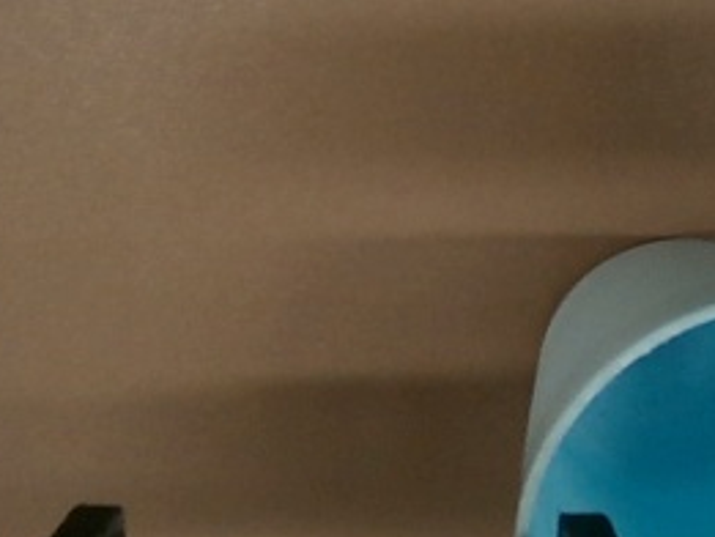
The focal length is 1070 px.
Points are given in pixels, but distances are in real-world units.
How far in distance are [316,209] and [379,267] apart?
18mm

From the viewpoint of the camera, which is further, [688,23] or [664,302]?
[688,23]

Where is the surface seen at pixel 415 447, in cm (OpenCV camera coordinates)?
(1.3, 3.8, 23.0)

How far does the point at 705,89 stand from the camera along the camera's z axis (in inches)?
8.33

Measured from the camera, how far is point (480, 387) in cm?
22.7

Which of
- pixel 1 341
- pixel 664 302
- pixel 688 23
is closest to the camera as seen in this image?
pixel 664 302

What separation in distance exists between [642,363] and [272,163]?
87 mm

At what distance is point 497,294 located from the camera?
0.730 ft

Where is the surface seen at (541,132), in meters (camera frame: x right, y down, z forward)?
(0.038, -0.028, 0.215)

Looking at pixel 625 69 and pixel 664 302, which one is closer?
pixel 664 302

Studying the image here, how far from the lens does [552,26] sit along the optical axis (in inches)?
8.29

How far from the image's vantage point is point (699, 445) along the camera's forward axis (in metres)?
0.223

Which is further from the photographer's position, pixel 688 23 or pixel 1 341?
pixel 1 341

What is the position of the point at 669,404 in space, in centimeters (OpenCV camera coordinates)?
(6.6, 2.8, 22.2)

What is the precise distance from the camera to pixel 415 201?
0.219 m

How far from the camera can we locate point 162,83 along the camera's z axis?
0.217 metres

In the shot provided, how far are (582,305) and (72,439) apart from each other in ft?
0.370

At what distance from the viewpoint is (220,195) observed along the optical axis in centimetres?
22.1

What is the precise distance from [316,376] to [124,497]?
5.0 centimetres

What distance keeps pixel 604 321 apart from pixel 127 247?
0.104 meters

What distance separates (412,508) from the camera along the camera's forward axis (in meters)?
0.233

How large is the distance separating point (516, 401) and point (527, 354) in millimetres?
10

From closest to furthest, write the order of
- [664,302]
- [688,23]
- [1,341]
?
[664,302]
[688,23]
[1,341]
